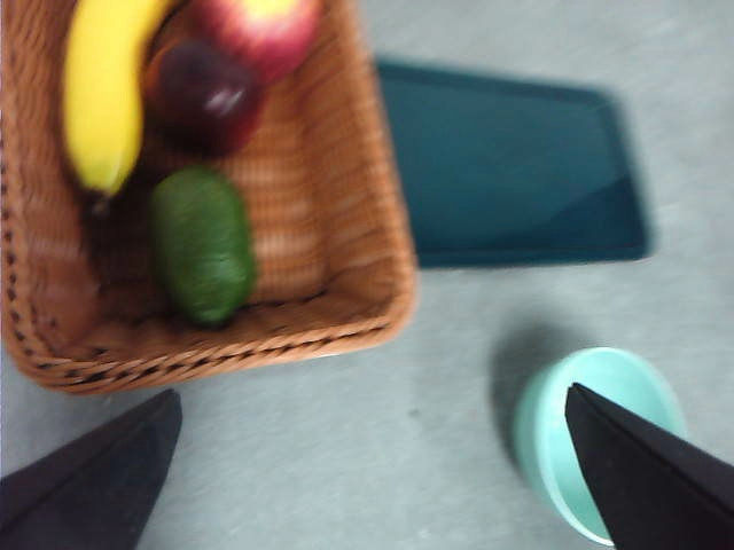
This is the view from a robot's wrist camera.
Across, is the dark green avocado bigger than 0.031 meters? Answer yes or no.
yes
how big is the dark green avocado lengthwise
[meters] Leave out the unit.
0.086
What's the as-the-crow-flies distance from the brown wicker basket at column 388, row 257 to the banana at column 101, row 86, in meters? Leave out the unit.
0.173
